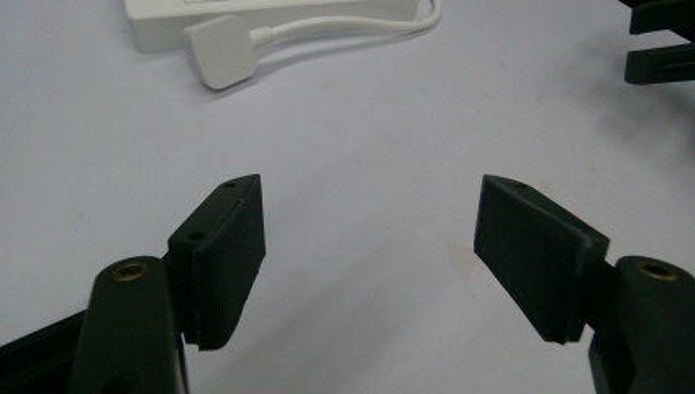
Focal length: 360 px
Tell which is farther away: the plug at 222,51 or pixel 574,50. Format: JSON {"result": "pixel 574,50"}
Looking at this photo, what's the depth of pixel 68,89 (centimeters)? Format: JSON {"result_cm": 19.9}
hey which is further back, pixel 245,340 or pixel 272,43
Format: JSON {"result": "pixel 272,43"}
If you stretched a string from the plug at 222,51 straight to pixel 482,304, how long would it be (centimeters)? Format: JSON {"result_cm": 20.1}
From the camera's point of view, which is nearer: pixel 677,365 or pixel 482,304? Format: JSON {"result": "pixel 677,365"}
